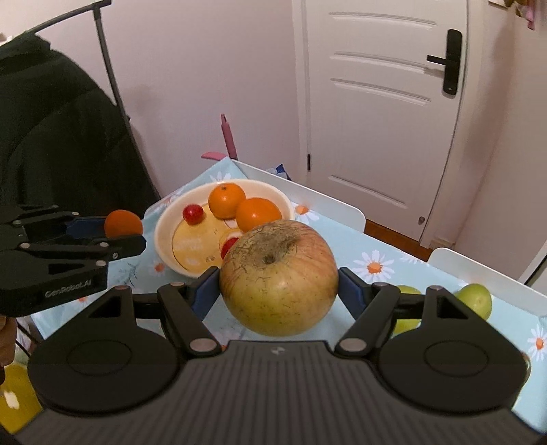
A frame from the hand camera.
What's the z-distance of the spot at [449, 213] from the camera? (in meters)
It's about 1.064 m away.

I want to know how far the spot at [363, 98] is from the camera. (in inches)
Around 42.0 in.

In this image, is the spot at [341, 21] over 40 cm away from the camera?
Yes.

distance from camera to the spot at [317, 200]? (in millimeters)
Roughly 381 mm.

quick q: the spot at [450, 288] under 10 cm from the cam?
No.

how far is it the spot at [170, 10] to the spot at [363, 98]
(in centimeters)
Roughly 90.5 cm in a straight line.

